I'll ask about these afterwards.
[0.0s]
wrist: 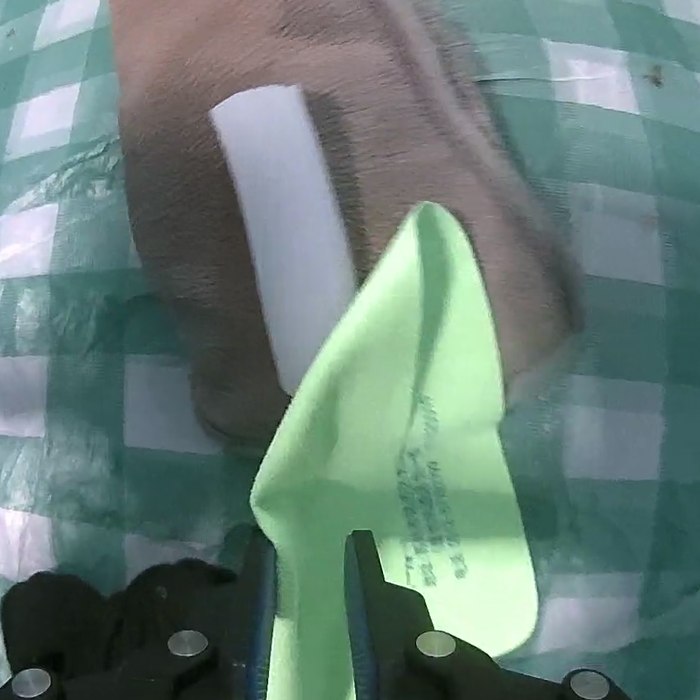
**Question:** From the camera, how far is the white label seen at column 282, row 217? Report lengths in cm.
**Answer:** 9.5

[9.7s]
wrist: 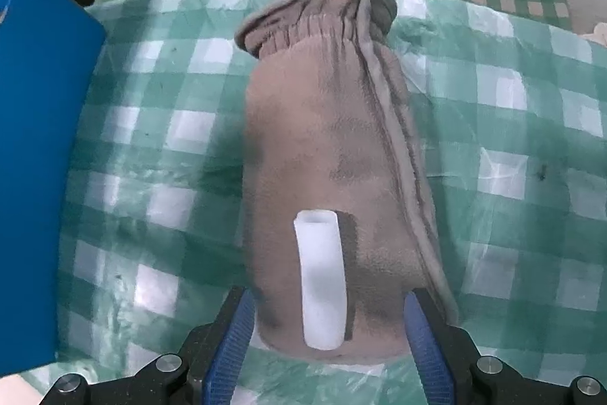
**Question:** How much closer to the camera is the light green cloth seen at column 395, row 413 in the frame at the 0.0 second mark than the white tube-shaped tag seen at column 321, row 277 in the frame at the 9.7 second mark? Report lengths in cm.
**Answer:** 3.9

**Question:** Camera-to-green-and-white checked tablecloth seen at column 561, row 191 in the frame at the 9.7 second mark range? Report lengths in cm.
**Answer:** 18.8

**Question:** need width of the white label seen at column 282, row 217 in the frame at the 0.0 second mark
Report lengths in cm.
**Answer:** 1.9

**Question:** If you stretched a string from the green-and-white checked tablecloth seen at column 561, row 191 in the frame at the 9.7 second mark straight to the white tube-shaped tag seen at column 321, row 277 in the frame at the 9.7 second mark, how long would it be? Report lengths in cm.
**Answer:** 15.9

